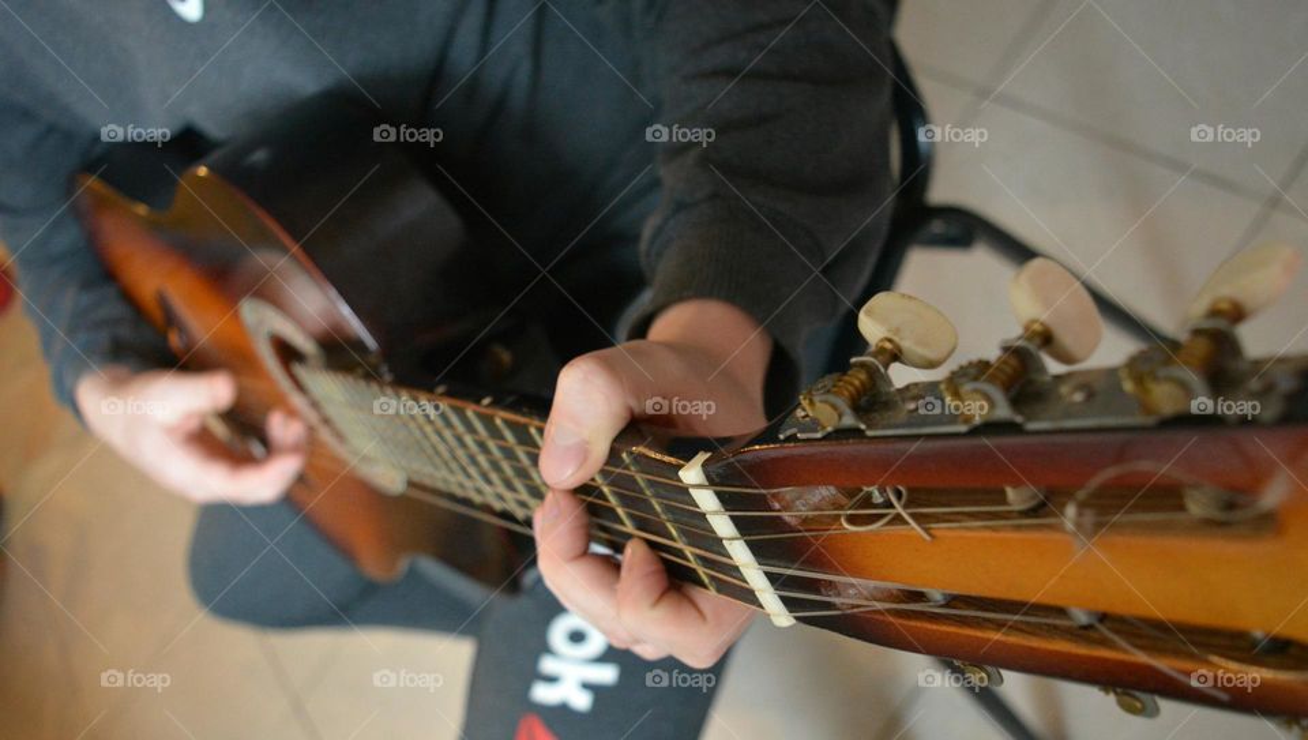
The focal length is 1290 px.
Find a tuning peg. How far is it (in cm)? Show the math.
Position in the image: (1041, 333)
Endpoints: (965, 417), (1079, 281)
Size in pixels = √((1079 − 965)² + (417 − 281)²) = 177 px
Real size ≈ 4.5 cm
Depth = focal length × real size / size in pixels = 1290 × 4.5 / 177 = 32.8 cm
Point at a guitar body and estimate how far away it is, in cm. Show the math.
Position in the image: (316, 281)
Endpoints: (222, 150), (492, 583)
Size in pixels = √((492 − 222)² + (583 − 150)²) = 510 px
Real size ≈ 23.1 cm
Depth = focal length × real size / size in pixels = 1290 × 23.1 / 510 = 58.4 cm
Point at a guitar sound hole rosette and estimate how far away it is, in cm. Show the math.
Position in the image: (300, 399)
Endpoints: (245, 299), (391, 494)
Size in pixels = √((391 − 245)² + (494 − 299)²) = 244 px
Real size ≈ 12.0 cm
Depth = focal length × real size / size in pixels = 1290 × 12.0 / 244 = 63.4 cm
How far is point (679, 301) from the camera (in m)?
0.494
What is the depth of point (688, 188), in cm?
51.0
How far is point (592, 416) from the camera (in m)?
0.429
